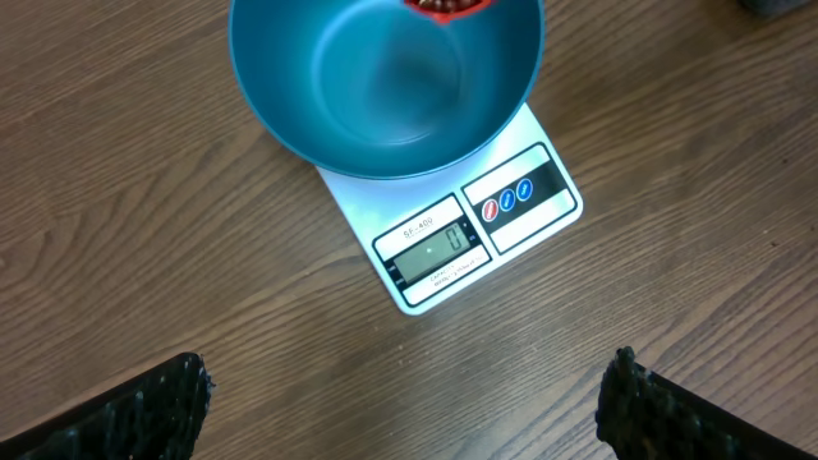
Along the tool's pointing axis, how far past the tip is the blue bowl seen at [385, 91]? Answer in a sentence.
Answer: Only counting the approach direction, the blue bowl is forward of the fingertip plane by 8.8 inches.
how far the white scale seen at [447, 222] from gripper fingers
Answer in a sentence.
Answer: The gap from the gripper tips to the white scale is around 7.9 inches.
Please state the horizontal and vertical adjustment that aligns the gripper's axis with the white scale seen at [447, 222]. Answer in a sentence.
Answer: The in-plane displacement from the gripper axis to the white scale seen at [447, 222] amounts to 1.0 inches right and 2.0 inches down.
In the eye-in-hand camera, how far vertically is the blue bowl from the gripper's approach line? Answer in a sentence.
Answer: To bring the jaws onto the blue bowl vertically in the wrist view, the gripper should travel 1.3 inches up.
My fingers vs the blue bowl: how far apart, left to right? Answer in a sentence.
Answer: The sideways correction needed to align the end effector with the blue bowl is 0.7 inches left.
